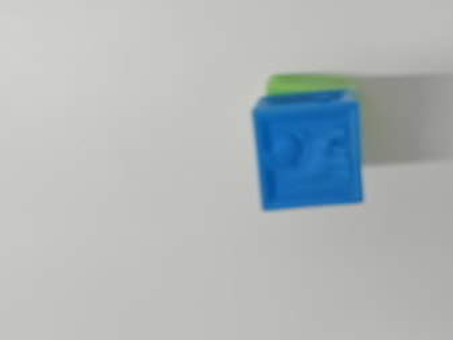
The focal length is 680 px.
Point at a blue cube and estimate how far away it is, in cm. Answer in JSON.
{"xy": [308, 132], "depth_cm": 34.6}
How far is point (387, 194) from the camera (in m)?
0.456
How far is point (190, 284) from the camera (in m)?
0.475
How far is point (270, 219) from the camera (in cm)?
46.2
